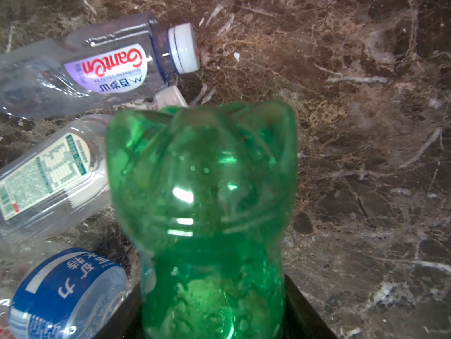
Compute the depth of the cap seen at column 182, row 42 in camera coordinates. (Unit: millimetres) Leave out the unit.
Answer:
145
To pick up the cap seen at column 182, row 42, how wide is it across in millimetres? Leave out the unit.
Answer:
20
